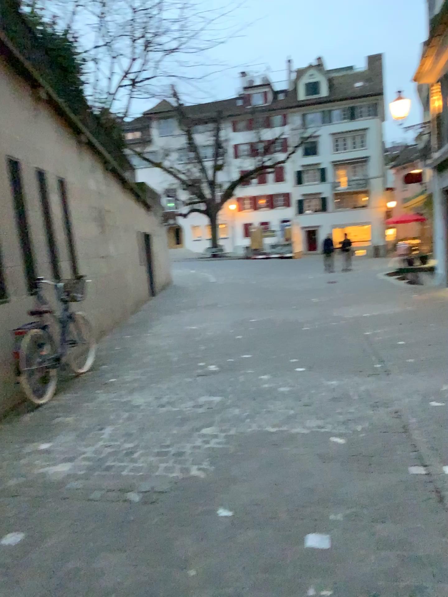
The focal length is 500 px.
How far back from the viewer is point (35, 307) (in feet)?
15.8

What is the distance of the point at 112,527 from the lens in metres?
2.48

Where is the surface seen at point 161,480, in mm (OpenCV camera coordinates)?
(-371, 1129, 2967)

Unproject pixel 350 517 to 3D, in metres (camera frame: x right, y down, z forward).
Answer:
(0.64, 1.14, 2.50)

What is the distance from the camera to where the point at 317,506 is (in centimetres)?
262

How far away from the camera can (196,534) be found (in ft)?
7.88

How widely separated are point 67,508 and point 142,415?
4.78 feet

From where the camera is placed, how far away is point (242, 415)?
4.03 metres

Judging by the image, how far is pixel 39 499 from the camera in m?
2.77

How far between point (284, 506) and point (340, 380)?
240 cm

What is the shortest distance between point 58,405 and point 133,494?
1.90 meters

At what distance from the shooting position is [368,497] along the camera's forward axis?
2.70m

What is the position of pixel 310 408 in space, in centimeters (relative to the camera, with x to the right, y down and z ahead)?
(73, 97, 415)

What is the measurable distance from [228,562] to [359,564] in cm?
57

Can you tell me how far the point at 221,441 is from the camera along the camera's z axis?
11.6 ft

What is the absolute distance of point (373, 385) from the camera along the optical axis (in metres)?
4.69
